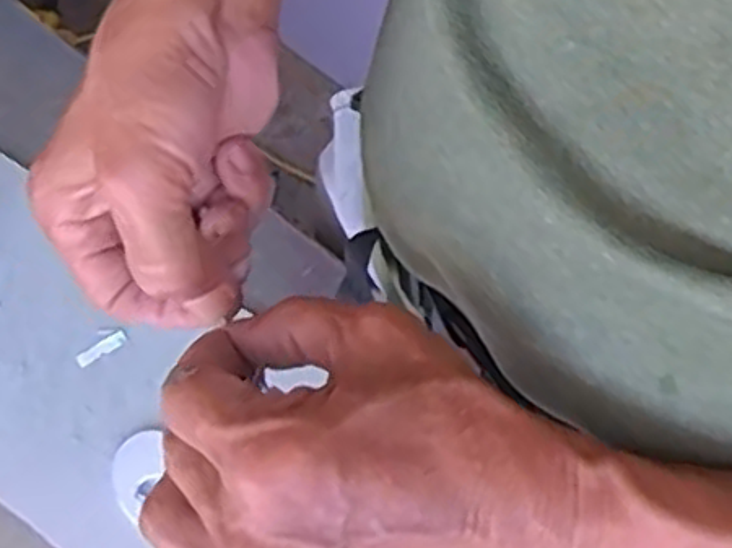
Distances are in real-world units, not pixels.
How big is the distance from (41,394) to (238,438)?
0.905 feet

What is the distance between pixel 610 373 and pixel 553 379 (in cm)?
2.4

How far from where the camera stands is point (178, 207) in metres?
0.296

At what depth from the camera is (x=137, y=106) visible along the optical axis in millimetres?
288

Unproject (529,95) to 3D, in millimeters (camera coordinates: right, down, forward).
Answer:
(49, -53, 272)

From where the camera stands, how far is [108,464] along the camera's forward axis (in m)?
0.485

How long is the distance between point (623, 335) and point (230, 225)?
0.150 m

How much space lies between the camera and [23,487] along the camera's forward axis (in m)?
0.485

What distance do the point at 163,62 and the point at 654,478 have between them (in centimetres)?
19.0

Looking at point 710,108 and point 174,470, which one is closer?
point 710,108

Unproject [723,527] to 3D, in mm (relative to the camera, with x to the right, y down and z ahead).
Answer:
(98, 68, 260)

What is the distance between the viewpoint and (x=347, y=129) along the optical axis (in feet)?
1.651

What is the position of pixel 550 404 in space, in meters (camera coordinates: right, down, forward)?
(0.060, 0.041, 0.307)

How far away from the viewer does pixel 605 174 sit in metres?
0.261

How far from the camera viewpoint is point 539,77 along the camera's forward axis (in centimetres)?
26.6

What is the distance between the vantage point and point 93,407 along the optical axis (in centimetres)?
49.6

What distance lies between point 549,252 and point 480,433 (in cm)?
5.6

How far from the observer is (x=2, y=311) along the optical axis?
51.0cm
